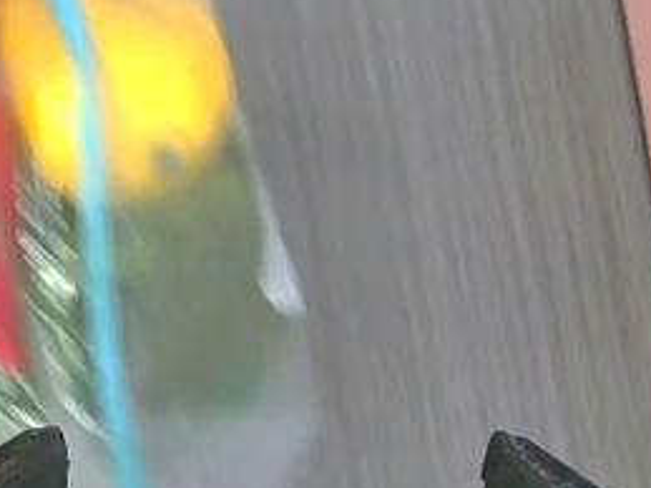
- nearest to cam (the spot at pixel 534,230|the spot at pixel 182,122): The spot at pixel 182,122
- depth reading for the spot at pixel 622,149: 51.7 cm
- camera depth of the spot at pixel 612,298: 49.3 cm
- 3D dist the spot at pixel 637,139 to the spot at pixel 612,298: 8.8 cm
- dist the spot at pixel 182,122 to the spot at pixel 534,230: 28.7 cm
